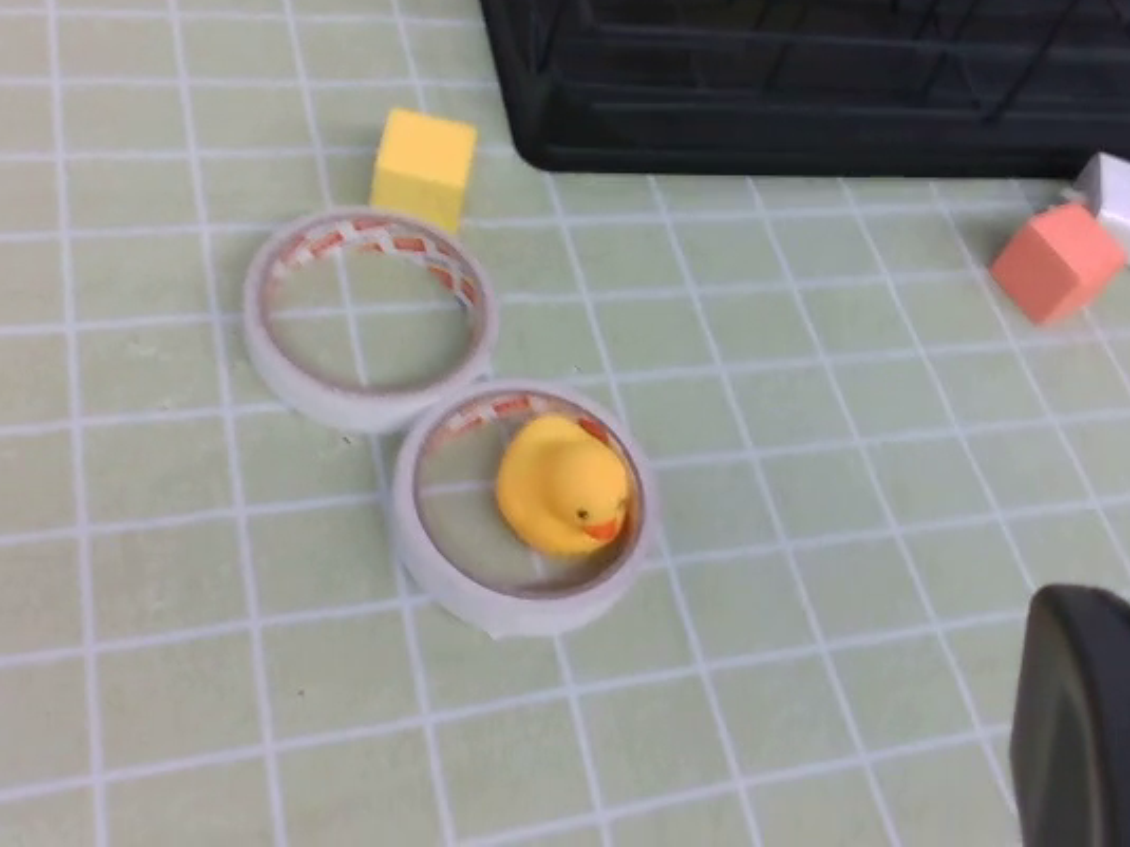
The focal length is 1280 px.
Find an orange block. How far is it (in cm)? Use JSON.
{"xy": [1063, 256], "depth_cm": 55.7}
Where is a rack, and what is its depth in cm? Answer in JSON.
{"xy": [913, 22], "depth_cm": 67.7}
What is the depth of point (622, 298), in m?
0.53
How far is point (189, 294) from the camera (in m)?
0.47
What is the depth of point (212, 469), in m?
0.43
